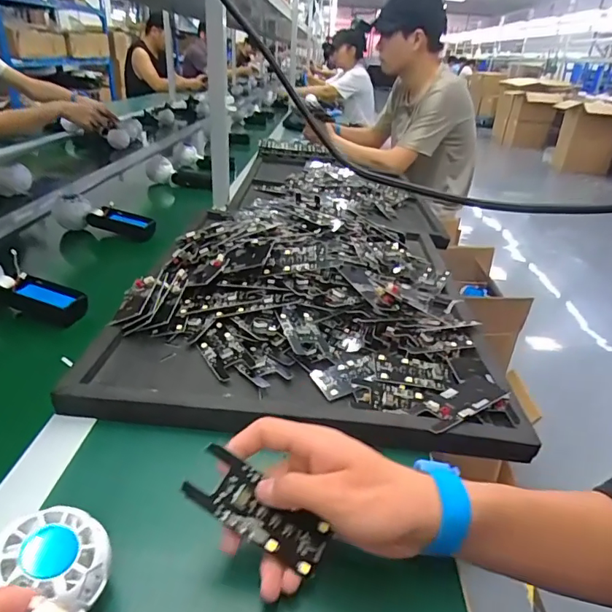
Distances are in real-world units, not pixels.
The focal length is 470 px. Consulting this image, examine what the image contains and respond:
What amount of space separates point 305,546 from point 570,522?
17.7cm

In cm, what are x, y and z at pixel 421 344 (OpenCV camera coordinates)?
(12.7, 4.3, 51.5)

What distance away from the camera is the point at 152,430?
0.411m

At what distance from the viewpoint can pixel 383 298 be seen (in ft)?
1.742

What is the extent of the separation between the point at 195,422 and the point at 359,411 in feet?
0.474

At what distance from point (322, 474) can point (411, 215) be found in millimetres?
805

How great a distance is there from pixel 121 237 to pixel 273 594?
2.231 ft

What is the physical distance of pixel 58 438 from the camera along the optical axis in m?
0.394

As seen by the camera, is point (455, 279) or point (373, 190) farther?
point (455, 279)

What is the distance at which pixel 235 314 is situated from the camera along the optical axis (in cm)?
53.1

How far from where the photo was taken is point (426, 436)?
1.329 feet

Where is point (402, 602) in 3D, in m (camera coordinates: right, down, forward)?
(0.062, 0.190, 0.294)

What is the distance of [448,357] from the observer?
516 mm

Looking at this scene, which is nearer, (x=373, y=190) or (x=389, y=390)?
(x=389, y=390)

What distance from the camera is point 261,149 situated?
4.322 feet

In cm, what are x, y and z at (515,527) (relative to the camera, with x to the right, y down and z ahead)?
(13.5, 14.2, 29.8)

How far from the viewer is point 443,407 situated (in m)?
0.427

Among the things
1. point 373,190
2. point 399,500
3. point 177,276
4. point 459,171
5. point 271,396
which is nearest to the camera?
point 399,500

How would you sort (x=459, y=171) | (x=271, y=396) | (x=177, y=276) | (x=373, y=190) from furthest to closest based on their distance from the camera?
1. (x=459, y=171)
2. (x=373, y=190)
3. (x=177, y=276)
4. (x=271, y=396)

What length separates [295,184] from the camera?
1063mm

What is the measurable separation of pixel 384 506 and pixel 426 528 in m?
0.032

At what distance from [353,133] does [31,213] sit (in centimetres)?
109.4

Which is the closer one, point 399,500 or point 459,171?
point 399,500
